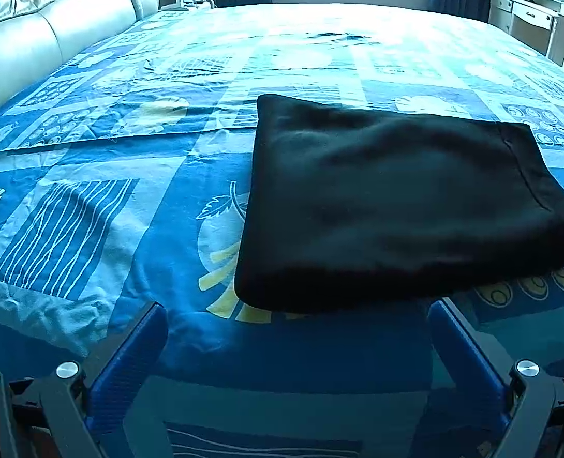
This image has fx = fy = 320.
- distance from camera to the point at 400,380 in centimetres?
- 17.1 centimeters, roughly.
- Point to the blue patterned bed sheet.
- 102,209
